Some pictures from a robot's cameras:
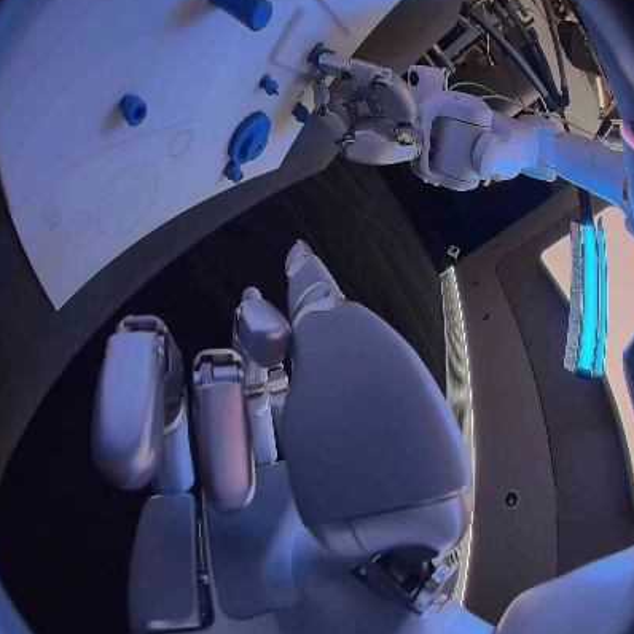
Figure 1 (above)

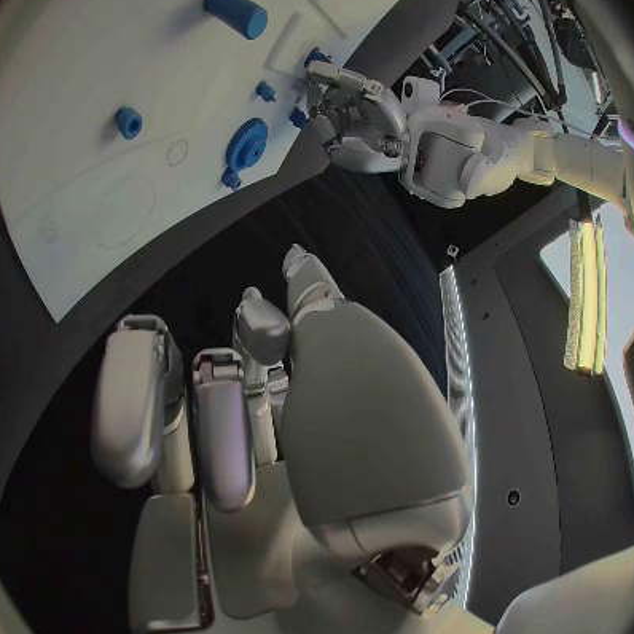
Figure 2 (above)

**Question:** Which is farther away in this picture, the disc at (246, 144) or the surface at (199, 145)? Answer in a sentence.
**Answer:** It's the disc at (246, 144).

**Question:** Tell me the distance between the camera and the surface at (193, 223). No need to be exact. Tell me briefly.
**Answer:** Looks like 270 mm.

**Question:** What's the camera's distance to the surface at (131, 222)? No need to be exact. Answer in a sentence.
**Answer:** Its depth is about 149 mm.

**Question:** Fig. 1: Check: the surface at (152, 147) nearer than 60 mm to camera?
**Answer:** Nope.

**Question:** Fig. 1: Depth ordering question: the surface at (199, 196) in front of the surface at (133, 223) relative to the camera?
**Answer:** Nope.

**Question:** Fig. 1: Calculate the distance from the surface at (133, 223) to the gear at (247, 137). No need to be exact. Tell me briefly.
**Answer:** Roughly 147 mm.

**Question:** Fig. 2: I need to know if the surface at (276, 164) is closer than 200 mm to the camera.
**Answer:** Nope.

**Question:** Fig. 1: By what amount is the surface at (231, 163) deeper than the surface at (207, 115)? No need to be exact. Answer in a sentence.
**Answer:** The gap is 87 mm.

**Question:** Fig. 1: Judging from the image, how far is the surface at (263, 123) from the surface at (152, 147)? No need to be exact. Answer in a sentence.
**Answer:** The distance is about 137 mm.

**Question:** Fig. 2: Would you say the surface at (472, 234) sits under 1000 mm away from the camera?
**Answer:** Nope.

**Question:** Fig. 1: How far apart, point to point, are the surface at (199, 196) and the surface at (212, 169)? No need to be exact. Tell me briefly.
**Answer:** Around 35 mm, point to point.

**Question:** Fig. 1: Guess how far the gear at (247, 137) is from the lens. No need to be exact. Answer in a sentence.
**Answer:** The depth is 212 mm.

